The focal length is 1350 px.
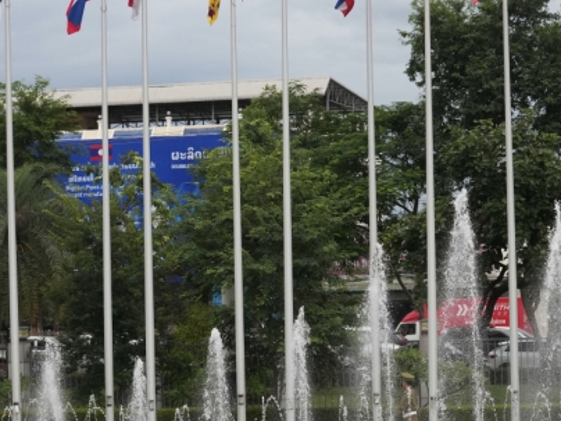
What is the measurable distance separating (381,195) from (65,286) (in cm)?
1370

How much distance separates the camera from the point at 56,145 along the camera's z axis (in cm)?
4837

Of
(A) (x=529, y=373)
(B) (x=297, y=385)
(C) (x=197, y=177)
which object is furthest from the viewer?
(C) (x=197, y=177)

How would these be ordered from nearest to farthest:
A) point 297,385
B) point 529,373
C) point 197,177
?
point 297,385 < point 529,373 < point 197,177

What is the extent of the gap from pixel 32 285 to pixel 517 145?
14751 millimetres

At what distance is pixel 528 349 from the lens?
129 feet

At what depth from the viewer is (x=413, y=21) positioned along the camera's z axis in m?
46.6

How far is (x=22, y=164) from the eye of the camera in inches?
1777

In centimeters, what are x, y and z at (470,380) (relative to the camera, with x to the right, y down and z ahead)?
(423, 379, 3016)

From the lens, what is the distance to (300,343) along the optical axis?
2856 cm

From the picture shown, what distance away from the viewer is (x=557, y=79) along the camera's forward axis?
142ft

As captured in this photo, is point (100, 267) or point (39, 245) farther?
point (39, 245)

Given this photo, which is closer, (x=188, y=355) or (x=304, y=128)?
(x=188, y=355)

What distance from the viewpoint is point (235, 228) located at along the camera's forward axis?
85.9 ft

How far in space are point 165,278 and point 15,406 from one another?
316 inches

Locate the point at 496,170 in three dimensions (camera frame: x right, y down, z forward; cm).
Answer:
(532, -99, 3319)

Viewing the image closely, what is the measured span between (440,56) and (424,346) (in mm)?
14299

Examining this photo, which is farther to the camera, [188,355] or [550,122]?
[550,122]

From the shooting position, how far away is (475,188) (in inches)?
1321

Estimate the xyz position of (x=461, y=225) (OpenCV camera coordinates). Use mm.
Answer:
(3860, 326, 28740)

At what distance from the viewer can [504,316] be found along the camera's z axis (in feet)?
163

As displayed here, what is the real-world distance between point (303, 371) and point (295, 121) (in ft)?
75.2

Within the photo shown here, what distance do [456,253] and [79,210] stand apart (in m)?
9.16
